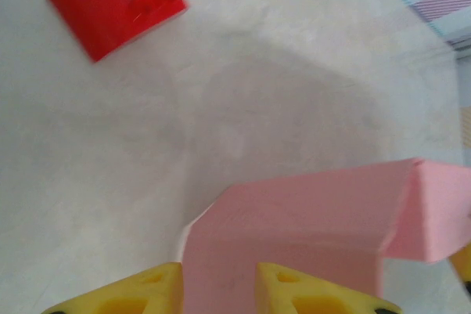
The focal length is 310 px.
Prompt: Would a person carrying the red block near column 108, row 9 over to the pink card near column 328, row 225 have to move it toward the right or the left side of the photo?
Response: right

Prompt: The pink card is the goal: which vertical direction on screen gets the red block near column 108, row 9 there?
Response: down

